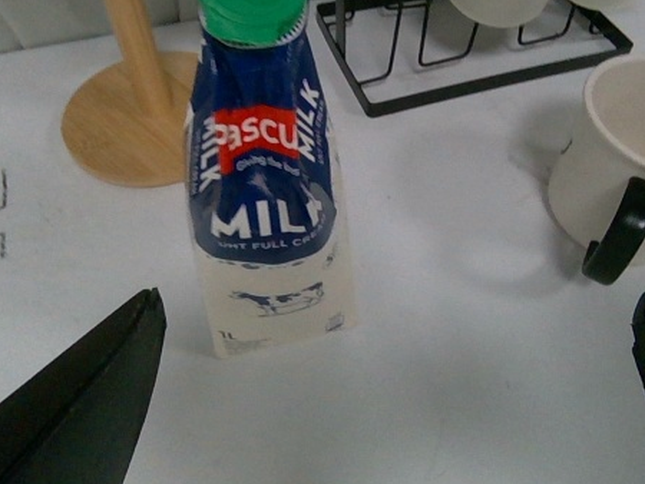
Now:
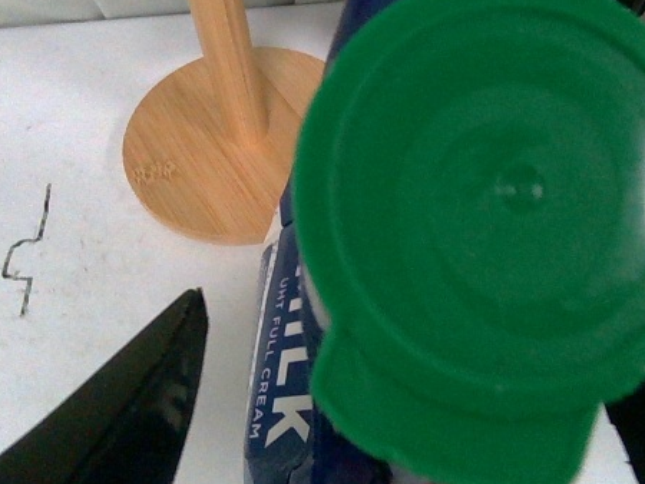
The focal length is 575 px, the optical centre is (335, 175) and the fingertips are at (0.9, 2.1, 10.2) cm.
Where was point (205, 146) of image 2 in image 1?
[127, 122]
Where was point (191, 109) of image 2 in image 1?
[111, 100]
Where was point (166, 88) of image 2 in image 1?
[88, 88]
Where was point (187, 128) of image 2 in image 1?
[110, 112]
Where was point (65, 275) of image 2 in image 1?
[31, 226]
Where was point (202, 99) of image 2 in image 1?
[119, 92]
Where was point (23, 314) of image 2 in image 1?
[3, 256]
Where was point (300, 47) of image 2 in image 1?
[187, 49]
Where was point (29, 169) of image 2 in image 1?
out of view
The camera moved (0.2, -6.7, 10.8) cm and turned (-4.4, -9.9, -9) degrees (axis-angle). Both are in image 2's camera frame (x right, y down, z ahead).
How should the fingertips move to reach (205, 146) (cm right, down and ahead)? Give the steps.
Same point in image 1: (127, 122)
Lens distortion: small
With the camera's turn undone = (127, 122) rotated by (4.4, 9.9, 9) degrees = (245, 57)
Disparity in y = 57 − 146 = -89 px
Pixels from centre = 57 − 175 = -118 px
Depth = (focal length × move down − pixels from centre × move ahead) ÷ disparity = (575 × (-6.7) − (-118) × 10.8) ÷ (-89) = (-3852.5 − (-1274.4)) ÷ (-89) = -2578.1 ÷ (-89) = 29.0 cm
Right of the camera = (x − centre x) × depth ÷ focal length = (205 − 335) × 29.0 ÷ 575 = -6.6 cm
Down from the camera = (y − centre y) × depth ÷ focal length = (146 − 175) × 29.0 ÷ 575 = -1.5 cm
From the fingertips = (right, down, depth) − fingertips = (-6.6, -1.5, 29.0) − (0.9, 2.1, 10.2) = (-7.5, -3.6, 18.8) cm
Would the fingertips close on that exact spot? no
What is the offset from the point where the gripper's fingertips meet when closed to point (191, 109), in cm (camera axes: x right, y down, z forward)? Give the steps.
Same point in image 1: (111, 100)
Lens distortion: small
With the camera's turn undone = (111, 100) rotated by (4.4, 9.9, 9) degrees = (234, 34)
Disparity in y = 34 − 109 = -75 px
Pixels from centre = 34 − 175 = -141 px
Depth = (focal length × move down − pixels from centre × move ahead) ÷ disparity = (575 × (-6.7) − (-141) × 10.8) ÷ (-75) = (-3852.5 − (-1522.8)) ÷ (-75) = -2329.7 ÷ (-75) = 31.1 cm
Right of the camera = (x − centre x) × depth ÷ focal length = (191 − 335) × 31.1 ÷ 575 = -7.8 cm
Down from the camera = (y − centre y) × depth ÷ focal length = (109 − 175) × 31.1 ÷ 575 = -3.6 cm
From the fingertips = (right, down, depth) − fingertips = (-7.8, -3.6, 31.1) − (0.9, 2.1, 10.2) = (-8.7, -5.7, 20.9) cm
Would the fingertips close on that exact spot? no
